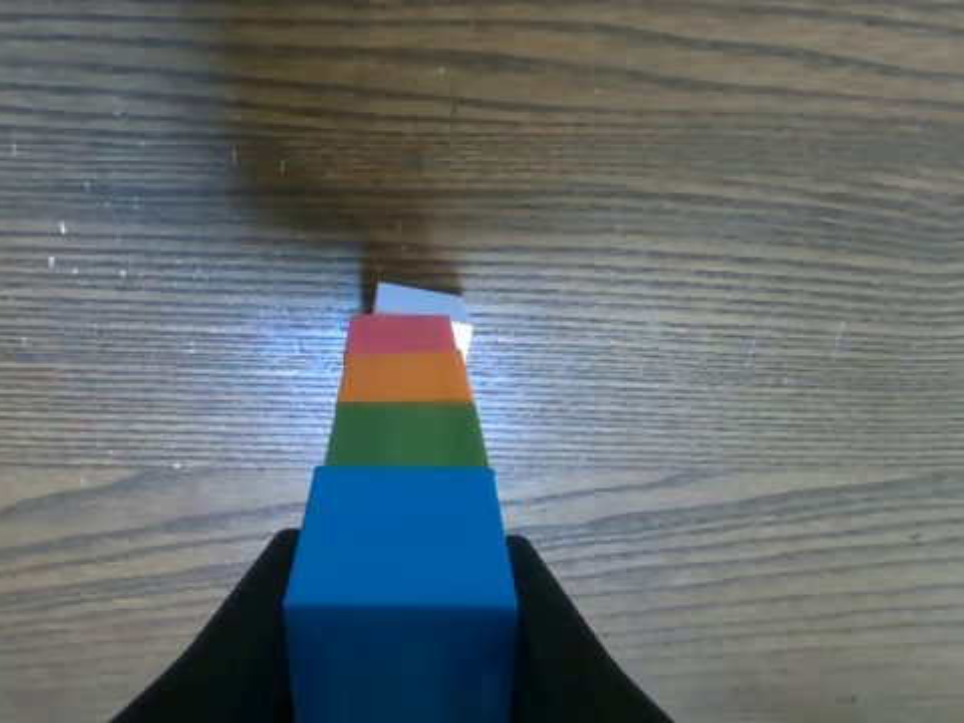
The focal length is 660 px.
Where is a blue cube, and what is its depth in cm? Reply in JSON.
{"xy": [398, 593], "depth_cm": 7.5}
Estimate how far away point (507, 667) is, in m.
0.067
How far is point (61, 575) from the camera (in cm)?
23.4
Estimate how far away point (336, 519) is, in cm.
8.5
